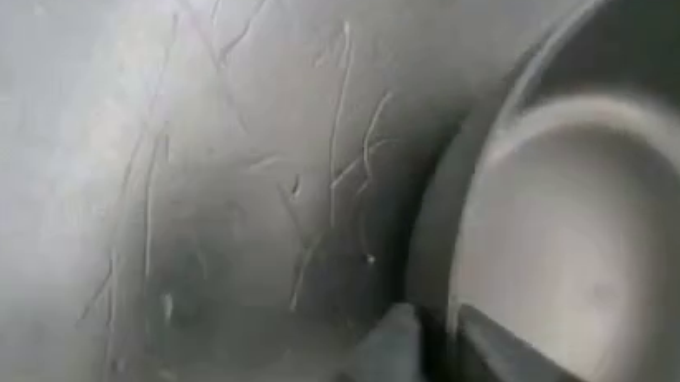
From where the picture was taken, the surface at [445, 364] is about 9 centimeters away.
Looking through the camera, the surface at [298, 298] is about 15 centimeters away.
Between the surface at [361, 19] and the surface at [22, 5], the nearer to the camera turns out to be the surface at [22, 5].
In the depth comparison of the surface at [470, 58] and the surface at [121, 174], the closer one is the surface at [121, 174].
From the lens, the surface at [647, 250] is about 16 centimeters away.
